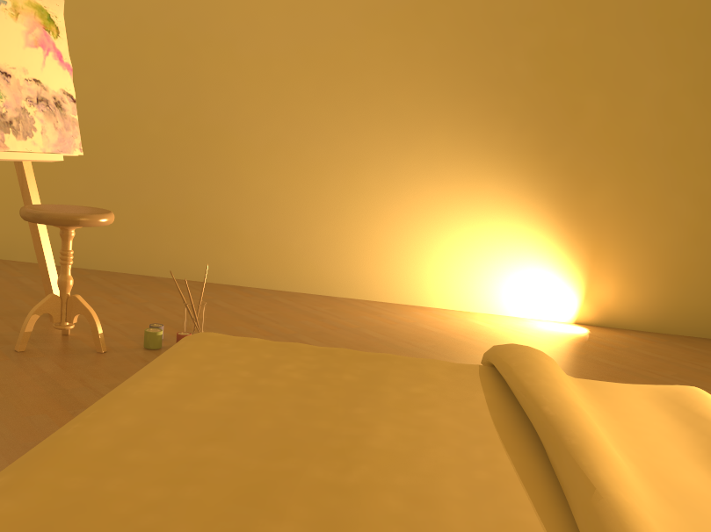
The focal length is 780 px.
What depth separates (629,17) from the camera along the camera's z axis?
429cm

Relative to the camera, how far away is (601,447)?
115cm

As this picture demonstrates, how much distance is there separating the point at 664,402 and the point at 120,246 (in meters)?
3.81

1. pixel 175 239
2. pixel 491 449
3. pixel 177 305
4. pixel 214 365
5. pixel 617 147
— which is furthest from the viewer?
pixel 175 239

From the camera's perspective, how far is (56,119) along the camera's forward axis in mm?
3513

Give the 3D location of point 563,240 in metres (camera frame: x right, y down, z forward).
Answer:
(1.20, -0.14, 4.50)

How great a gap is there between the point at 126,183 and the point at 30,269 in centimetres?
76

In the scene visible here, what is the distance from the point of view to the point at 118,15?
4.58m

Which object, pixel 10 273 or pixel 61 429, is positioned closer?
pixel 61 429

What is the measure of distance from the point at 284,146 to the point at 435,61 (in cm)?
100

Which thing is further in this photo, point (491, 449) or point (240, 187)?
point (240, 187)

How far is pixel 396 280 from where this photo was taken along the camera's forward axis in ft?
15.2

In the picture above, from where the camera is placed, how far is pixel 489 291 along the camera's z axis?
15.0 feet

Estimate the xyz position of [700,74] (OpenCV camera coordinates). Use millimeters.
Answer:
(1898, -1056, 4298)

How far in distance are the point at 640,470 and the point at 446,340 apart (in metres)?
2.60

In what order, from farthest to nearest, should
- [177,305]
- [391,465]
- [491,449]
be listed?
1. [177,305]
2. [491,449]
3. [391,465]

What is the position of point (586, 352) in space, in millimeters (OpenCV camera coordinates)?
(1141, 427, 3859)

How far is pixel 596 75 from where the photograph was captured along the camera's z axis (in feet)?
14.3

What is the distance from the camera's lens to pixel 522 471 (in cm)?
118

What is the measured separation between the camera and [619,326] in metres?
4.53

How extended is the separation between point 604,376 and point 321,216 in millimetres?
1918

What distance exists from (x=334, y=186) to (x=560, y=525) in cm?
367

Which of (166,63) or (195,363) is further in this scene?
(166,63)
